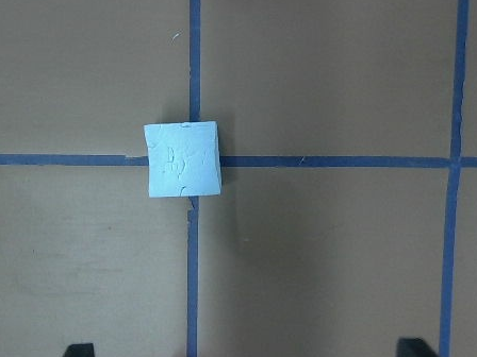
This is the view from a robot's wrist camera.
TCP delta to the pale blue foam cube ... 3.1 cm left, 5.1 cm up, 24.4 cm forward
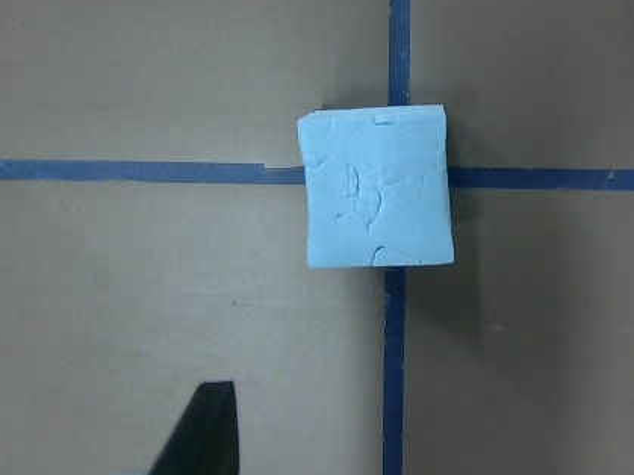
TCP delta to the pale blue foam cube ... 1.8 cm left, 1.7 cm up, 11.8 cm forward
